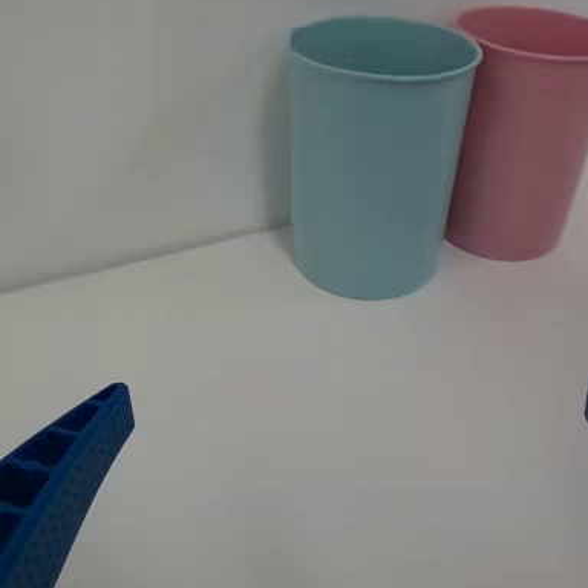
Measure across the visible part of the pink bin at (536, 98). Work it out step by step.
True size ~ 26.5 cm
Opposite edges: (528, 258), (542, 10)
Apparent size = sqrt((542 - 528)**2 + (258 - 10)**2) = 248 px
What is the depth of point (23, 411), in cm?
41.4
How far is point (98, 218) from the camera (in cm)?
52.5
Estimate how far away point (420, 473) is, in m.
0.390
